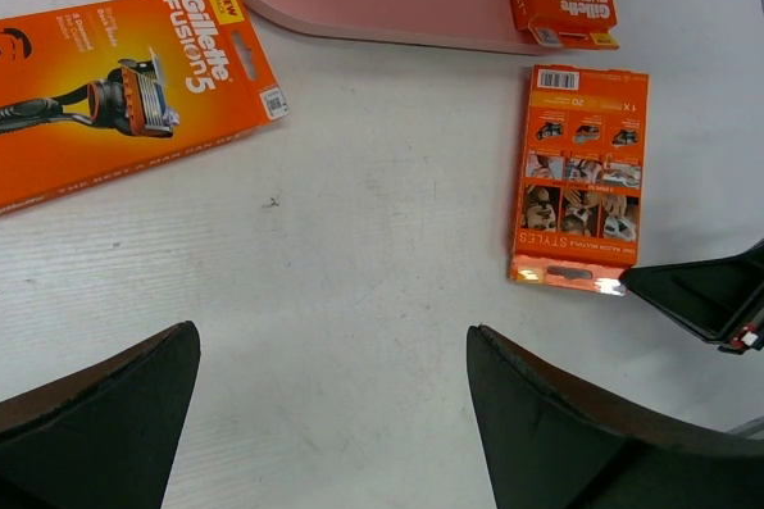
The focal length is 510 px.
which way to nudge the arm for the orange pack at (x=69, y=99), left or right
A. right
B. left
=> B
Approach-axis distance from fingertips to the orange pack at (x=69, y=99), please.
A. 11.3 centimetres
B. 18.5 centimetres
=> B
